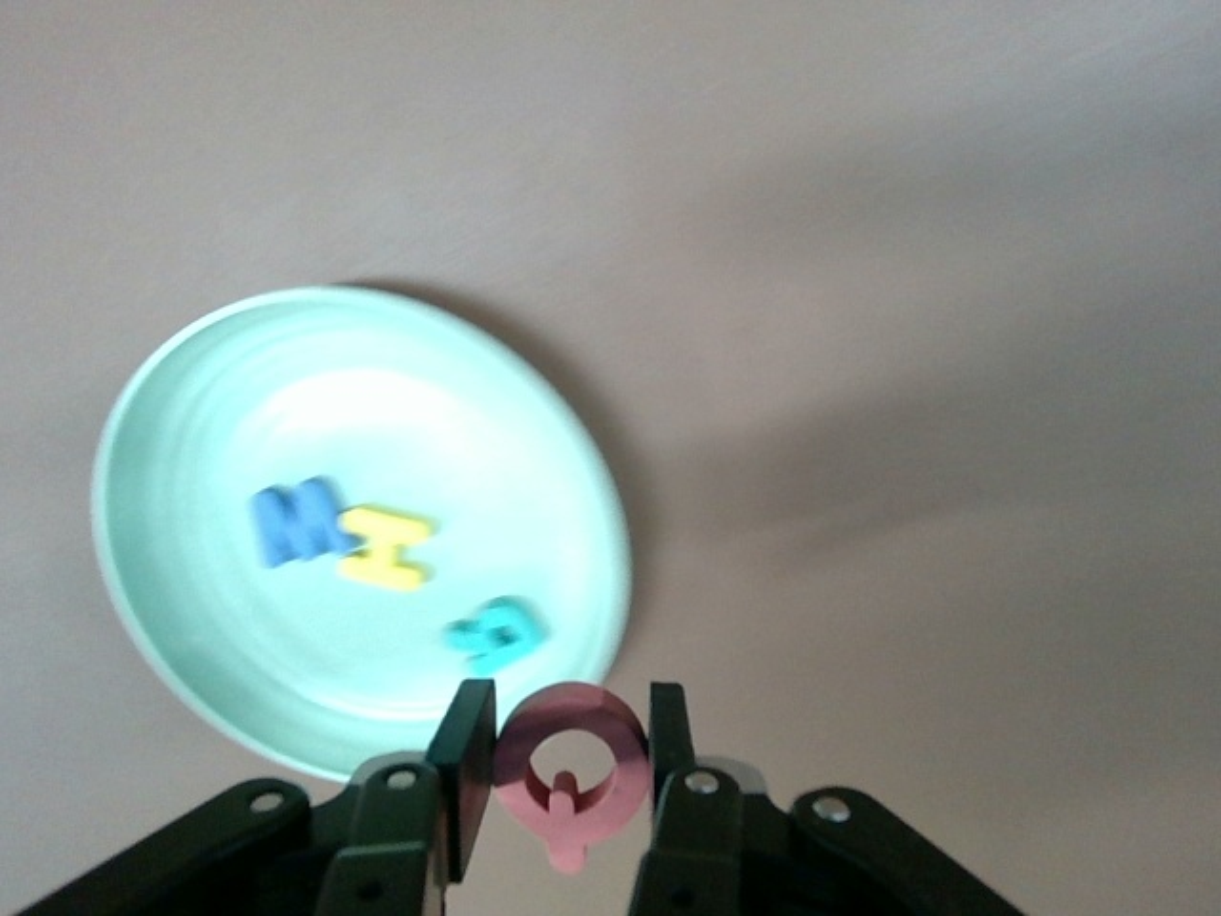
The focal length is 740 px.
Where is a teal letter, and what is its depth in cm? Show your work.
Position in the image: (491, 632)
Endpoints: (482, 608), (512, 663)
Size in the image = √((512 − 482)² + (663 − 608)²) = 63 px
Actual size ≈ 2.6 cm
Depth = focal length × actual size / size in the image = 740 × 2.6 / 63 = 30.5 cm
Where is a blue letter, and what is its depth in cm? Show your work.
Position in the image: (296, 521)
Endpoints: (297, 482), (312, 559)
Size in the image = √((312 − 297)² + (559 − 482)²) = 78 px
Actual size ≈ 3.1 cm
Depth = focal length × actual size / size in the image = 740 × 3.1 / 78 = 29.4 cm
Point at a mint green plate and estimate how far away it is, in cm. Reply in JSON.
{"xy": [189, 632], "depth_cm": 30.0}
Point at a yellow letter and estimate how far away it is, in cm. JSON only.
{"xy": [388, 544], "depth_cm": 28.6}
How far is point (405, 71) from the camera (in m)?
0.24
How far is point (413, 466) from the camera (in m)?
0.28
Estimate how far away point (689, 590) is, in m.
0.29
